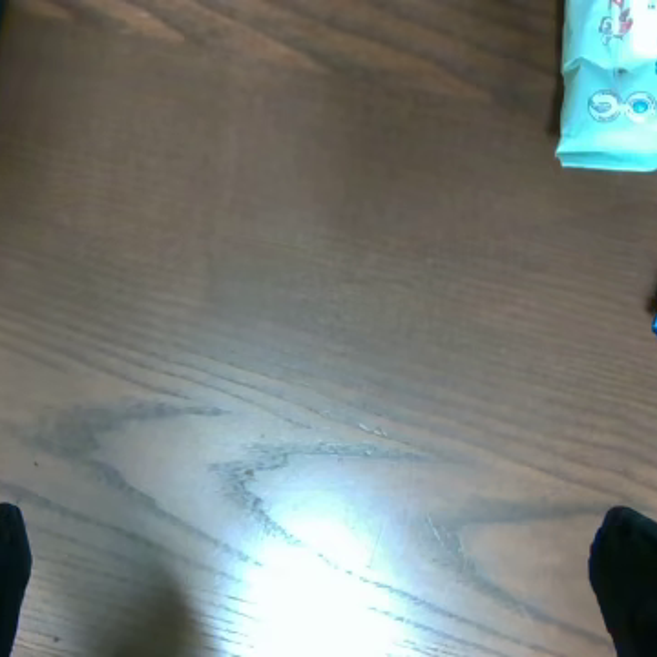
From the tips of the fingers, how far forward along the approach axis is the packet at (639,83) in mm?
211
What's the left-right separation from the fingertips to the packet at (639,83) in mm?
right by 149
The packet at (639,83) - up or down from the gripper's centerline in the wrist image?
up
